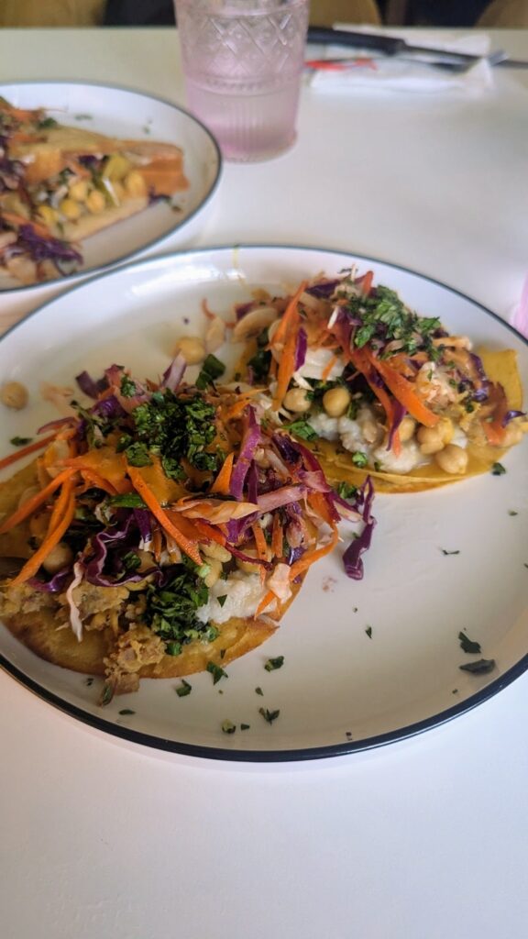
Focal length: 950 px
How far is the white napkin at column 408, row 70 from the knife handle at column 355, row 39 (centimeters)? ~5.2 cm
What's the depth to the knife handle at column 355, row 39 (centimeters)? ~81.4 cm
